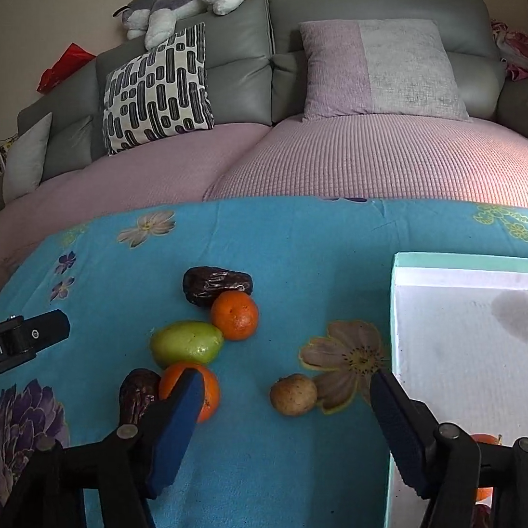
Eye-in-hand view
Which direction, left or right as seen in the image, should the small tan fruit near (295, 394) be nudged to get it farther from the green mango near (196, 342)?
right
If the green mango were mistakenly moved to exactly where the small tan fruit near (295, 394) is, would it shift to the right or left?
right
